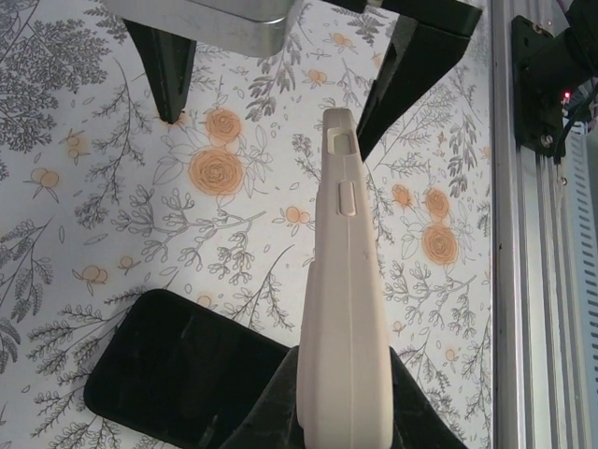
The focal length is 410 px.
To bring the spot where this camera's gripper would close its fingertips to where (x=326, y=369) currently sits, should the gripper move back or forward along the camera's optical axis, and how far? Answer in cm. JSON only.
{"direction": "back", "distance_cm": 3.2}

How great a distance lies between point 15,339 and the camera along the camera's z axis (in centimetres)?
23.6

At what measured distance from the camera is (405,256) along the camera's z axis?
0.34 metres

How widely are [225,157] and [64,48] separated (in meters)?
0.13

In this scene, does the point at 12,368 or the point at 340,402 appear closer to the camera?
the point at 340,402

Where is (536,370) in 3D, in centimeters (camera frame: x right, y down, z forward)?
(21.6, 13.3, 34.8)

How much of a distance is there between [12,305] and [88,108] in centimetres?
13.6

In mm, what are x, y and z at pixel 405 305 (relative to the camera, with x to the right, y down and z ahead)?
(88, 66, 326)

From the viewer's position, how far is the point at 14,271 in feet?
0.81

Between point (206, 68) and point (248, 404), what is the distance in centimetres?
25.3

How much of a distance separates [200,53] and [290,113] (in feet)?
0.28

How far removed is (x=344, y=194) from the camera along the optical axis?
0.322ft

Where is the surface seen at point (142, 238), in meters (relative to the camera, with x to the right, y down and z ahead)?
(-0.102, 0.009, 0.275)

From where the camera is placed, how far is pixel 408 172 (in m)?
0.37

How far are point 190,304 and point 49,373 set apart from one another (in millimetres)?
82

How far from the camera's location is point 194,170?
301mm

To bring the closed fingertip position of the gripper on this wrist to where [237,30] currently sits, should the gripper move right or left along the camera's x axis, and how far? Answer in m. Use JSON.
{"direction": "left", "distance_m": 0.023}

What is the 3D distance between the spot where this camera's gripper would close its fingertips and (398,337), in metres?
0.24

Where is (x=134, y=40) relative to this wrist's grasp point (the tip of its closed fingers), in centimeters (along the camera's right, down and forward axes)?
(-7.3, -10.5, 6.6)

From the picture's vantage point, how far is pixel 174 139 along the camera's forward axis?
0.30m

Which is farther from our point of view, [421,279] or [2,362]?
[421,279]

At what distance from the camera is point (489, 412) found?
323mm

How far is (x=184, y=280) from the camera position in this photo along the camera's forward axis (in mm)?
276

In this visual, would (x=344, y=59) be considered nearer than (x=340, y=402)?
No

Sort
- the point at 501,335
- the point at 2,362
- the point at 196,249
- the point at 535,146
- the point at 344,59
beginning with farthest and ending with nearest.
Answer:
the point at 535,146
the point at 344,59
the point at 501,335
the point at 196,249
the point at 2,362

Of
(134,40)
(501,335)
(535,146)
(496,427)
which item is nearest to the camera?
(134,40)

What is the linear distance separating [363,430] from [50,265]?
25.0 cm
